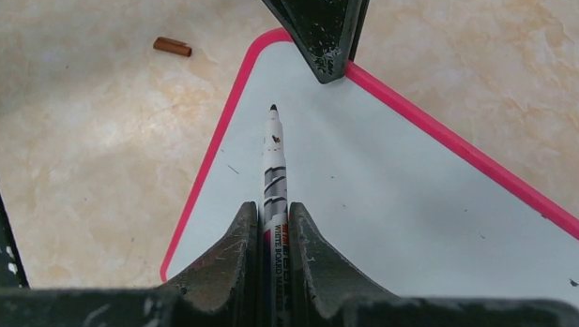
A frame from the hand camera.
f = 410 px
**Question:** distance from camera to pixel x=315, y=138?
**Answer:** Around 21.9 cm.

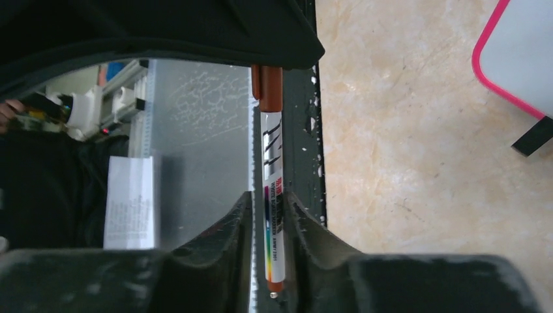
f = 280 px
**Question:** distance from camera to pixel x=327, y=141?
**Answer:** Around 35.8 cm.

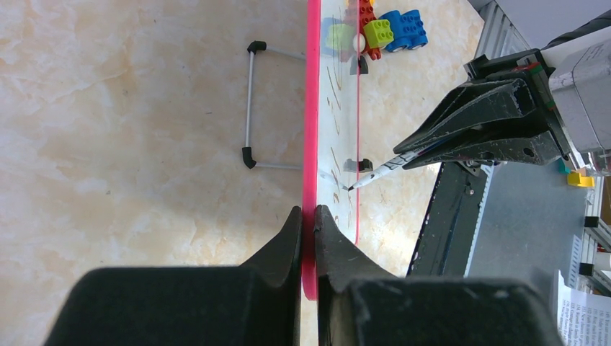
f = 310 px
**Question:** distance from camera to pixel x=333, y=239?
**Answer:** Around 9.9 cm.

